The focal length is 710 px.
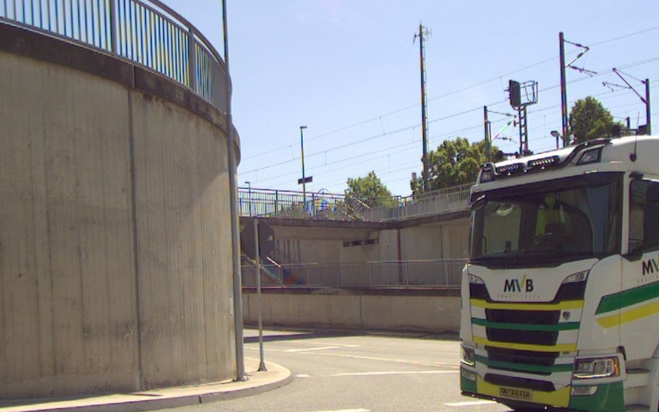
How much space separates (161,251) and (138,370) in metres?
1.93

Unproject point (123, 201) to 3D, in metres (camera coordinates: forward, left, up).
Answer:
(10.87, 3.17, 0.07)

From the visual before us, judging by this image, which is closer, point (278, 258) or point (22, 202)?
point (22, 202)

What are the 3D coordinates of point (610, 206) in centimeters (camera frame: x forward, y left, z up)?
(1091, -412, -3)

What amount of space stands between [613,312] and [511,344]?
168cm

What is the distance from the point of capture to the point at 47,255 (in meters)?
9.54

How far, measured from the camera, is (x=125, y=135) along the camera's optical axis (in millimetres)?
11092

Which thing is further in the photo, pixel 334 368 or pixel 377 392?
pixel 334 368

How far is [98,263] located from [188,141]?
3464 mm

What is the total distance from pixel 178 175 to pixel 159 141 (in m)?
0.76

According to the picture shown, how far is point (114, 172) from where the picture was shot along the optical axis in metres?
10.8

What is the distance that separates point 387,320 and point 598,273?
90.7 feet

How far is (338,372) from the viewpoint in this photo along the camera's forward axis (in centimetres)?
1750

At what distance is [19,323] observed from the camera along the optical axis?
9.06 m

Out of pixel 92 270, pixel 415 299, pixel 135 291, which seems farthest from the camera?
pixel 415 299

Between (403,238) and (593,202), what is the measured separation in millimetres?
27678

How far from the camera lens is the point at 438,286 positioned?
1357 inches

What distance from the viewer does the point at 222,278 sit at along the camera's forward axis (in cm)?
1419

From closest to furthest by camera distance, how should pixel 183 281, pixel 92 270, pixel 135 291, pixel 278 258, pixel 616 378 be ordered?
pixel 616 378 → pixel 92 270 → pixel 135 291 → pixel 183 281 → pixel 278 258

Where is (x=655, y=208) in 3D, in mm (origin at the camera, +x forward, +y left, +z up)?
(8514, -3724, -51)

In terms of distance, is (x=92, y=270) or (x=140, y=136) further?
(x=140, y=136)

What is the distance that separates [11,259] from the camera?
908 centimetres

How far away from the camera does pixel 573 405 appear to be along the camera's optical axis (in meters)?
8.67
